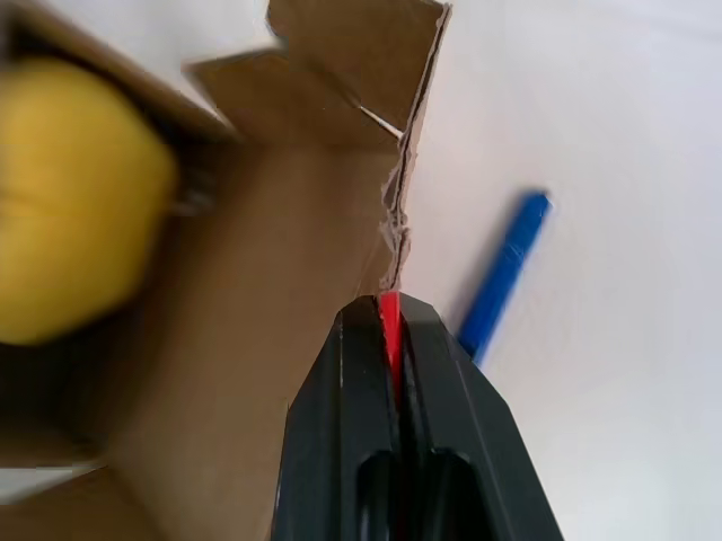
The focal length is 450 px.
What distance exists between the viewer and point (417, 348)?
0.225 ft

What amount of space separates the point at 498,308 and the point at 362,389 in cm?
16.2

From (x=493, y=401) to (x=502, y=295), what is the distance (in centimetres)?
15.7

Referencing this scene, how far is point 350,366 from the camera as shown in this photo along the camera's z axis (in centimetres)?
6.6

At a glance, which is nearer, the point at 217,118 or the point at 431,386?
the point at 431,386

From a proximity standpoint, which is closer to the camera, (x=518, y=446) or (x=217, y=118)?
(x=518, y=446)

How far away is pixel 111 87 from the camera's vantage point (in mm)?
140

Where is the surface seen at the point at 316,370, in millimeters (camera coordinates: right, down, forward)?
(-6, 15, 68)

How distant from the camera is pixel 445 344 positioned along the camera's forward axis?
0.234 feet

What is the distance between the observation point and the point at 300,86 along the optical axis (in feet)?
0.465

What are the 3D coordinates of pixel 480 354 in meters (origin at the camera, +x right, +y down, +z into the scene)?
(0.058, 0.039, 0.204)

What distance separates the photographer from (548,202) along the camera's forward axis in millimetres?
227

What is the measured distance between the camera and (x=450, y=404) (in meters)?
0.061

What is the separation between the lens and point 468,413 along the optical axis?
0.061 m

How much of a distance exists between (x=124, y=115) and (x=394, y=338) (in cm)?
12.3
